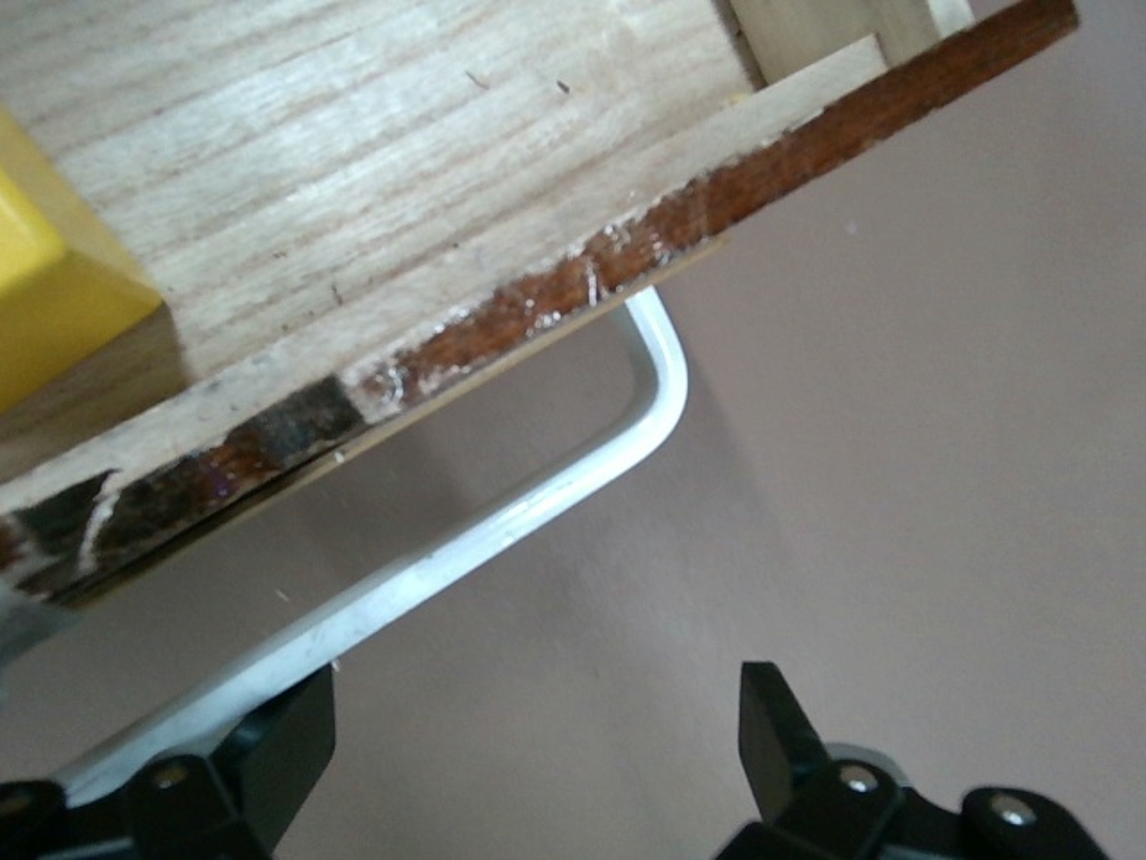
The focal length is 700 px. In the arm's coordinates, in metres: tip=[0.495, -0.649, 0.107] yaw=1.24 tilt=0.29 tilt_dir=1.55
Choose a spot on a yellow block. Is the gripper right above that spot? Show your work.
Yellow block: at (74, 291)
Spot straight below the gripper: (473, 596)
Offset right in the image ≈ -0.079 m
Offset up in the image ≈ 0.086 m
Image right, in the arm's axes = (cos(yaw), sin(yaw)) = (cos(1.24), sin(1.24)) = (0.325, 0.946)
Image up, in the arm's axes = (-sin(yaw), cos(yaw)) = (-0.946, 0.325)
Move = offset right × image right + offset up × image up = -0.079 × (0.325, 0.946) + 0.086 × (-0.946, 0.325) = (-0.107, -0.047) m
Goal = tip + move = (0.495, -0.649) + (-0.107, -0.047) = (0.388, -0.696) m
Distance to move = √((-0.107)² + (-0.047)²) = 0.117 m
Lined up (within 0.02 m)? 0.117 ≥ 0.02, so no
